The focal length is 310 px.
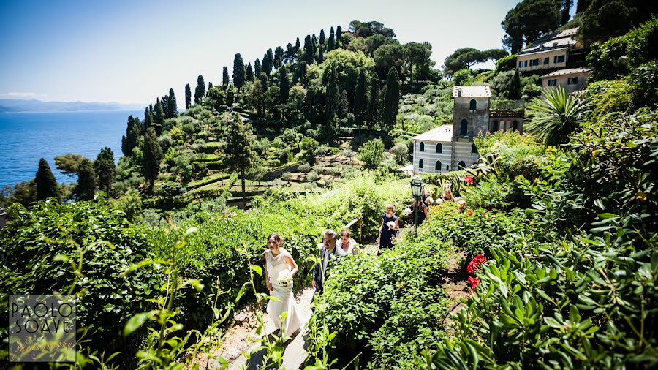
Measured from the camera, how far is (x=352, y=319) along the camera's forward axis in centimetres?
339

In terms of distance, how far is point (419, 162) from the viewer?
3152 centimetres

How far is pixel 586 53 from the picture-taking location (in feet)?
121

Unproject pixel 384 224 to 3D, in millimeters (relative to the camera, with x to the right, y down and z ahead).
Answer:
(1151, 805, 6461)

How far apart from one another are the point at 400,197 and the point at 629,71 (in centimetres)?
1351

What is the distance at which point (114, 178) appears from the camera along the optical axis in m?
58.6

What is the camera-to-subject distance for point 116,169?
66.2 metres

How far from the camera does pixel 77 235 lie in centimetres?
350

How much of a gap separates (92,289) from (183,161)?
5444 centimetres

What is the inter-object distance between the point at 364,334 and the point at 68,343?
2.59 m

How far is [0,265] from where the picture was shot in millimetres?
2986

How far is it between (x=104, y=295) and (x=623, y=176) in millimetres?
4740

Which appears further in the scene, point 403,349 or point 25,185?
point 25,185

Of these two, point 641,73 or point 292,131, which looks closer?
point 641,73

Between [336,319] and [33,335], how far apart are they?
8.43 ft

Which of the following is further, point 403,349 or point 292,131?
point 292,131

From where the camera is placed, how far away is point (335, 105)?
6159 cm

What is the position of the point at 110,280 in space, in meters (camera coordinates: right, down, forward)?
(-2.39, 1.04, 3.44)

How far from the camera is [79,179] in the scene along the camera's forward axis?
176 feet

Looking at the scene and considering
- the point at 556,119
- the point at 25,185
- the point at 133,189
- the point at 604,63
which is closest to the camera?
the point at 556,119

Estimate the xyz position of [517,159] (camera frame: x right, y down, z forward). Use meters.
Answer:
(4.45, -0.61, 7.42)

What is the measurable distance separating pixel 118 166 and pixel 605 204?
8307cm

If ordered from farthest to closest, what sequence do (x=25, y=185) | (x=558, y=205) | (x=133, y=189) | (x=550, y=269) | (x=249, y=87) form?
1. (x=249, y=87)
2. (x=133, y=189)
3. (x=25, y=185)
4. (x=558, y=205)
5. (x=550, y=269)
